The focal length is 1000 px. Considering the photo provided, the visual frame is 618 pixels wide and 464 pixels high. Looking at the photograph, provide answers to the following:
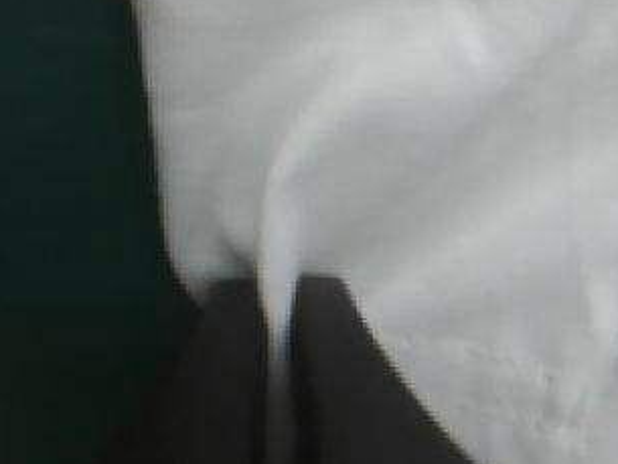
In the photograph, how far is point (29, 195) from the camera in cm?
11.1

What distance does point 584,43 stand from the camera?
123mm

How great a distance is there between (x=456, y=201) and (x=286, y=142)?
2.4cm

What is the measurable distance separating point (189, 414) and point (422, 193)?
0.048 m

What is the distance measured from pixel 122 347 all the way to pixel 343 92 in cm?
3.9

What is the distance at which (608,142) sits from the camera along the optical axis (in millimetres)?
128

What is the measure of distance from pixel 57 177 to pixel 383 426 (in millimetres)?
47

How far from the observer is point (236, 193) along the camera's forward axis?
0.384ft

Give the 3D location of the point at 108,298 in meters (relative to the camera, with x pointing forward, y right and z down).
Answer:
(0.117, -0.023, 0.008)

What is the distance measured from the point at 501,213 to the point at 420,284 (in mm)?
14

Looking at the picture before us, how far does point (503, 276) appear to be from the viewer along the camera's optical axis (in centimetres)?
12.8

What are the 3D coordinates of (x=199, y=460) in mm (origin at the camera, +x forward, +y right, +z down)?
(81, -9, 17)

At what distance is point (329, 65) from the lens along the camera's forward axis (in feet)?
0.386

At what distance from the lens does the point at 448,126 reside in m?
0.122

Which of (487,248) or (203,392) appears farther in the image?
(487,248)

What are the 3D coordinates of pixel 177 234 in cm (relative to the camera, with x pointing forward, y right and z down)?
(11.6, -1.5, 0.0)

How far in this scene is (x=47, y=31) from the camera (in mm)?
106

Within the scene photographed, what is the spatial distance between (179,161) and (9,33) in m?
0.024

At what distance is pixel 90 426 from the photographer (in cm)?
12.1
